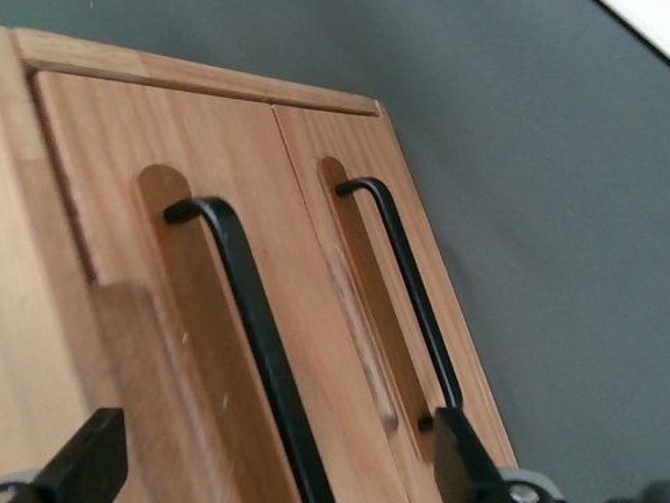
fingers to the handle at <298, 443> forward along the gripper's pointing direction: 3 cm
Hand cam up/down from the gripper axis for the handle at <298, 443>: Down
